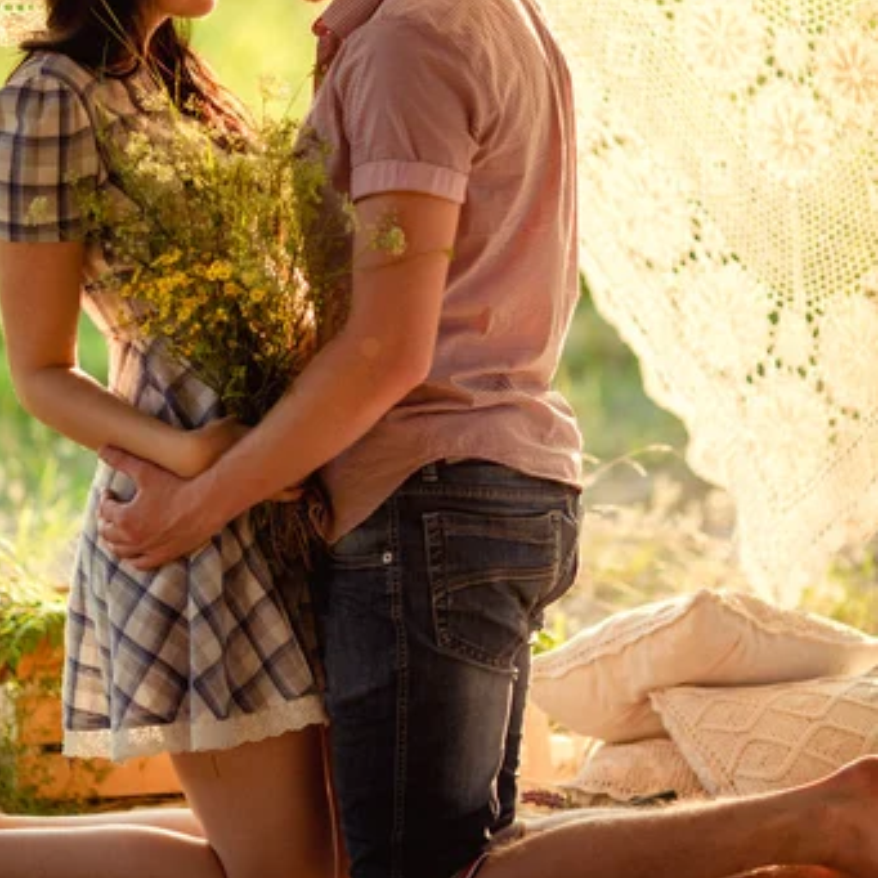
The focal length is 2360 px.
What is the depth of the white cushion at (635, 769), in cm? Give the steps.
Edge pixels: (564, 788), (698, 780)
Physical span ≈ 25.6 cm
Span in pixels = sqrt((698 - 564)^2 + (788 - 780)^2) = 134 px
Depth = focal length * physical span / span in pixels = 2360 * 25.6 / 134 = 450.9 cm
